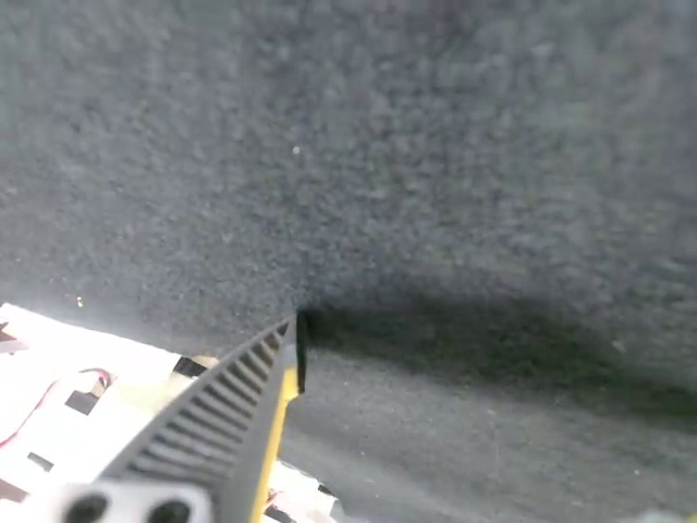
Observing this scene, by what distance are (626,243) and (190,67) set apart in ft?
0.21

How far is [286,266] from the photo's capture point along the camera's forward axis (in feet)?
0.35

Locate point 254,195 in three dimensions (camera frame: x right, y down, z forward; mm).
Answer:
(-15, -11, 90)

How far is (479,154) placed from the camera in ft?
0.20

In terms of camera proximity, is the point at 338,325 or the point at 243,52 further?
the point at 338,325

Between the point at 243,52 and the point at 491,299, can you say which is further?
the point at 491,299

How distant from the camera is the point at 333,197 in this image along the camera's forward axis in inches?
3.20

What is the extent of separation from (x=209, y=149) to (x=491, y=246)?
0.05m

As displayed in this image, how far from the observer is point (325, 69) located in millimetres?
61

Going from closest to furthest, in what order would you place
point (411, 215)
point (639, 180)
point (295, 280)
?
1. point (639, 180)
2. point (411, 215)
3. point (295, 280)

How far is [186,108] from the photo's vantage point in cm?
7.8

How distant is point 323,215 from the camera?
0.09 metres

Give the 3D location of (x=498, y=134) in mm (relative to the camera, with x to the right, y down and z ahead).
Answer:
(19, -14, 59)

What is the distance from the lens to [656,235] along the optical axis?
0.201 feet

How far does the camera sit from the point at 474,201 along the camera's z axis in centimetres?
6.9

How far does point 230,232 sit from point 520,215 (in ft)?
0.20

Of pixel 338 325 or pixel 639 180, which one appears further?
pixel 338 325

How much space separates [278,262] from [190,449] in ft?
0.13

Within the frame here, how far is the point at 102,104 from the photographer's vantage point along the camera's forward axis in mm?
87

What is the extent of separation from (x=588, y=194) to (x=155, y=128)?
6.9 centimetres

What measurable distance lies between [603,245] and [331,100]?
4.1cm

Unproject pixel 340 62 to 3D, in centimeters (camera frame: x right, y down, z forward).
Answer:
(0.0, -2.3, 6.0)

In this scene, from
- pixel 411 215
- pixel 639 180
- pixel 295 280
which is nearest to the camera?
pixel 639 180
